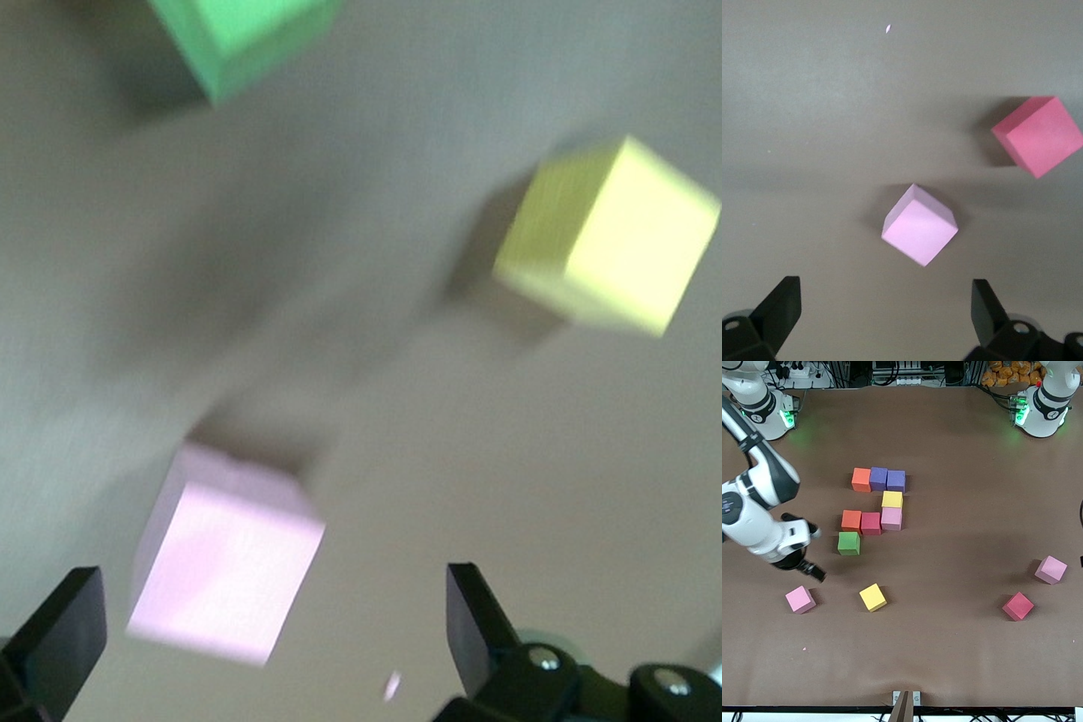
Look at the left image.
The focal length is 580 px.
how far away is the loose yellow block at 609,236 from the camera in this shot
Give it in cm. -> Its depth is about 25.1 centimeters.
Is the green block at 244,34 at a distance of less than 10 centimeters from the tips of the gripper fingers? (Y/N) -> N.
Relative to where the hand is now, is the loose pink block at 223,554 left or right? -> That's left.
